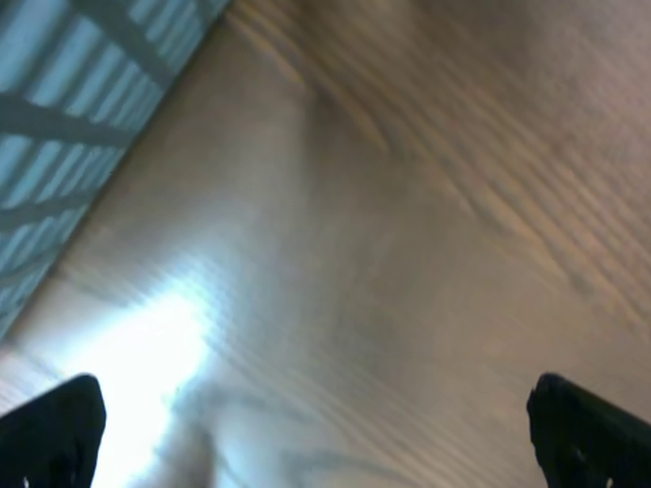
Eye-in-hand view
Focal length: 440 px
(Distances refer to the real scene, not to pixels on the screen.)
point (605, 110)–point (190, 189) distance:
28.8cm
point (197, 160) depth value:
28.0cm
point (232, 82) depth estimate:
27.7cm
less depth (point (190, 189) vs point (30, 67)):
Point (30, 67)
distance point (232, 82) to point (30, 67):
18.5cm
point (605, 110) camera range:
30.8cm
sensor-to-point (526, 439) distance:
32.9cm
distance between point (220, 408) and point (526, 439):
22.6cm
